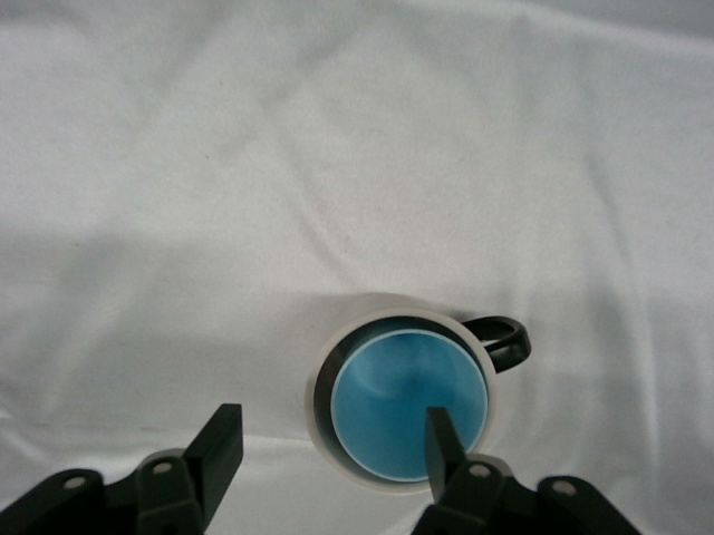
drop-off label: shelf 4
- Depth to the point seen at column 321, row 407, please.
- 210 mm
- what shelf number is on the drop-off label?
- shelf 4
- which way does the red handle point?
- the handle is black, and it points right
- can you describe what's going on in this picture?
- a round mug-like thing with a black handle and a blue circle inside its pale rim sits on a white cloth. two black gripper fingers reach in from the bottom edge, one of them overlapping the mug.
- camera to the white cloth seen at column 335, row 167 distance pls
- 271 mm
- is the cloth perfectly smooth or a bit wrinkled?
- it's a bit wrinkled, with soft creases across it.
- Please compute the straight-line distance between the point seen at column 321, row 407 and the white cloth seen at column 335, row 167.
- 145 mm
